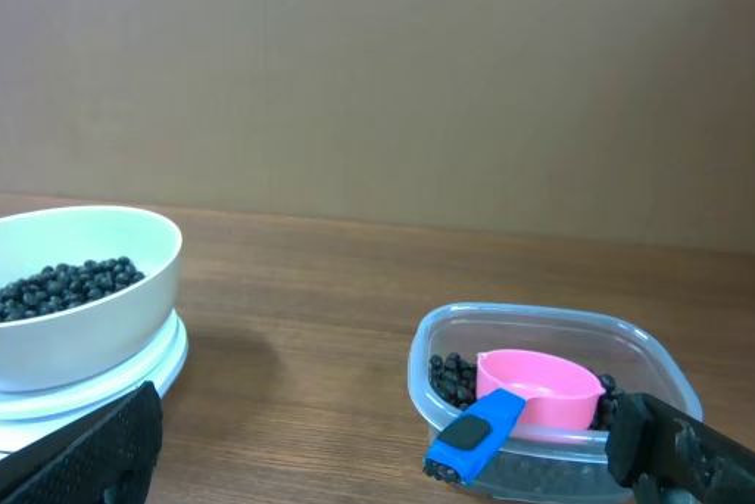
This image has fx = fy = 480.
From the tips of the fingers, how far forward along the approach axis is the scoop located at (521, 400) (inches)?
4.8
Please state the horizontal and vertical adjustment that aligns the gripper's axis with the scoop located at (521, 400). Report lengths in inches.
right by 2.6 and down by 4.3
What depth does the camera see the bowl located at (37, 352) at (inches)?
10.3
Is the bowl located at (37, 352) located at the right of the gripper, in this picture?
No
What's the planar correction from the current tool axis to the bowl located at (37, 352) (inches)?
left by 7.8 and down by 3.7
